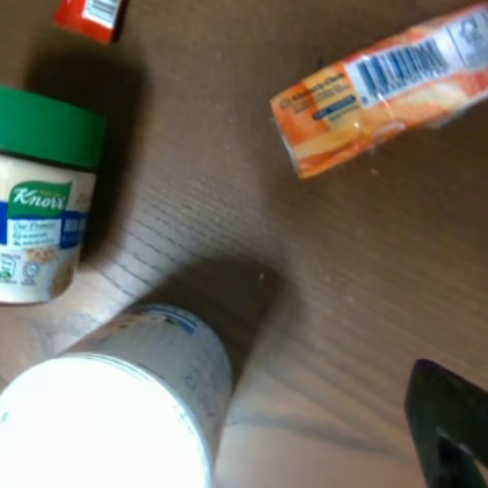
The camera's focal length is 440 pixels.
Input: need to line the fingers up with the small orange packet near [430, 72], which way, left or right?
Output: Right.
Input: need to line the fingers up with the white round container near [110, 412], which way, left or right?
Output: Left.
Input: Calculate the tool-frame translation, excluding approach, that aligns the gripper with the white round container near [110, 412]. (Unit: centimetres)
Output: 2.6 cm to the left, 3.7 cm down.
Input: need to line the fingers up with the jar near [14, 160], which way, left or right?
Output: Left.
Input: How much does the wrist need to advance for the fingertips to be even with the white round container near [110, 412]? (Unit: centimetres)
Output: Roughly 3.3 cm.
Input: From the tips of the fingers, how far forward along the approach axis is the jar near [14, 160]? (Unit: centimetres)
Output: Roughly 8.9 cm.
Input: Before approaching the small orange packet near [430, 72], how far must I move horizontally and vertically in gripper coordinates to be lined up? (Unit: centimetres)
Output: 7.5 cm to the right, 6.3 cm up.
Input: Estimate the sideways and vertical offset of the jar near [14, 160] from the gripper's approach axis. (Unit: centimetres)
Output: 6.7 cm to the left, 3.1 cm up.
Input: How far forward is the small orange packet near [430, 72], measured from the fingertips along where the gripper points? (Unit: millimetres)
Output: Roughly 78 mm.
